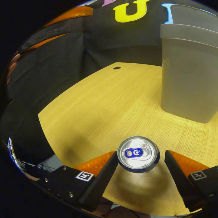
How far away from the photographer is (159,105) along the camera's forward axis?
0.939 ft

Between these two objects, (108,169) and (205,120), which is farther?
(205,120)

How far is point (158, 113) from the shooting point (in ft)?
0.870

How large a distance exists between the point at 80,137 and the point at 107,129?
9.5 centimetres

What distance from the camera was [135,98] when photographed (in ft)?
1.128

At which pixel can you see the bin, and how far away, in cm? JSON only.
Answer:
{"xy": [197, 75], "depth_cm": 12.2}

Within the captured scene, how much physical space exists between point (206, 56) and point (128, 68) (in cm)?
56.2

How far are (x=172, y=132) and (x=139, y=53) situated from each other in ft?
2.193

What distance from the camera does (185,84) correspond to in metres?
0.158

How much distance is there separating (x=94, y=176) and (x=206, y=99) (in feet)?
0.895

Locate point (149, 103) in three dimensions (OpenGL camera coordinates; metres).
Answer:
(0.137, 0.020, -0.305)

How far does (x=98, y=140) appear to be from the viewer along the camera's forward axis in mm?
263

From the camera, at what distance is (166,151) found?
11.6 cm

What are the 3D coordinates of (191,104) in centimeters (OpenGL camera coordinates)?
(20.5, 1.5, -17.9)

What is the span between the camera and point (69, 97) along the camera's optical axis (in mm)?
503

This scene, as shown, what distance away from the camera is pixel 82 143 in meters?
0.271

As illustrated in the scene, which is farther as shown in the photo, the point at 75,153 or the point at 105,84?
the point at 105,84

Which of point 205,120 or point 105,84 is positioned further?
point 105,84

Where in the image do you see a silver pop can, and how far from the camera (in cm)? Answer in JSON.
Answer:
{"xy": [138, 153], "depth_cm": 12.0}
